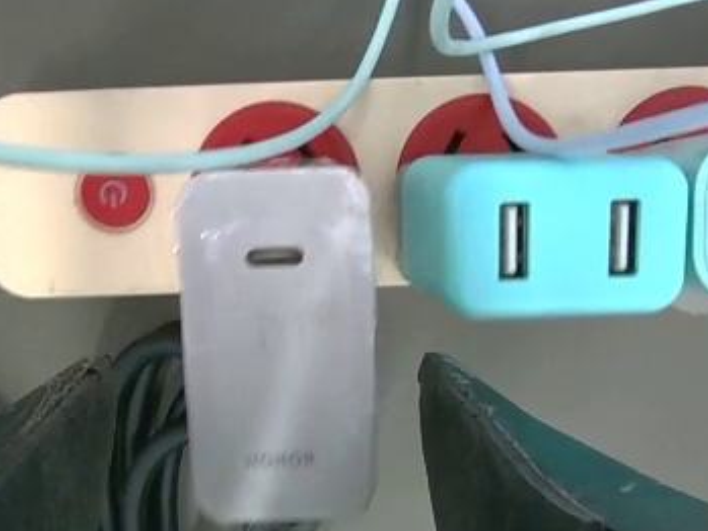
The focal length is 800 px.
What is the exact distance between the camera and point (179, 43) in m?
0.20

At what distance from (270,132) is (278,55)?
0.04m

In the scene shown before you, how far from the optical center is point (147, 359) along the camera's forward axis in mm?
188

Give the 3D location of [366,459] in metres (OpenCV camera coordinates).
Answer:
(0.002, 0.030, 0.123)

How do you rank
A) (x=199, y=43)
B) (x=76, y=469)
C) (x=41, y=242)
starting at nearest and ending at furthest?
(x=76, y=469) → (x=41, y=242) → (x=199, y=43)

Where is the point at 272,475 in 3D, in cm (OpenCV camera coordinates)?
(-1.3, 3.3, 12.2)

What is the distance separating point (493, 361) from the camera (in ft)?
0.70

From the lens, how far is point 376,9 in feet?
0.66

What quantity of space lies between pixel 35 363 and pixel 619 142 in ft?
0.49

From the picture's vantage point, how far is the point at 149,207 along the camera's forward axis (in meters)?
0.17

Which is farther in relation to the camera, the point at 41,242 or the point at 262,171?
the point at 41,242

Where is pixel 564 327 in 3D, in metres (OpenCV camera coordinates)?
(0.054, 0.016, 0.213)

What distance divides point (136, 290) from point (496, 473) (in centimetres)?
9.9

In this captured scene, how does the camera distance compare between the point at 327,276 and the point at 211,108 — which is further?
the point at 211,108

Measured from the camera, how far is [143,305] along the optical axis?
200mm

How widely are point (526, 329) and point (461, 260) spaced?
0.09 meters

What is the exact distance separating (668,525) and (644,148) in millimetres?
88

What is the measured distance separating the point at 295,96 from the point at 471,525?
3.89 inches

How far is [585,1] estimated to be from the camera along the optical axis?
0.20 m

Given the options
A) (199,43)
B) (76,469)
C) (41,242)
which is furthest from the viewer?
(199,43)

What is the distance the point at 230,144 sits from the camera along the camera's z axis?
0.552 ft

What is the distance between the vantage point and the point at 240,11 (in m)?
0.20

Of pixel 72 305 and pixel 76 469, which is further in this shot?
pixel 72 305
